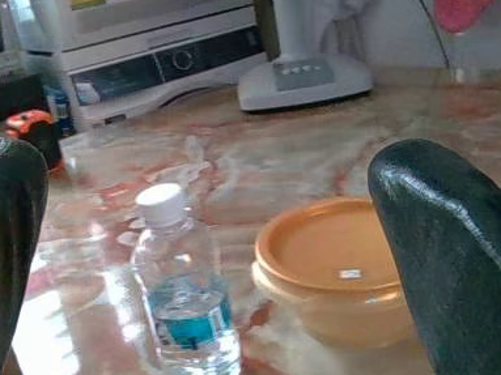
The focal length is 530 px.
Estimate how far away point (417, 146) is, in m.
0.10
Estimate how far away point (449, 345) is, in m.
0.08
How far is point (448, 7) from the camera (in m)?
1.05
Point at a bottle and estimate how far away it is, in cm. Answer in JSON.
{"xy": [174, 260], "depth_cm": 33.4}
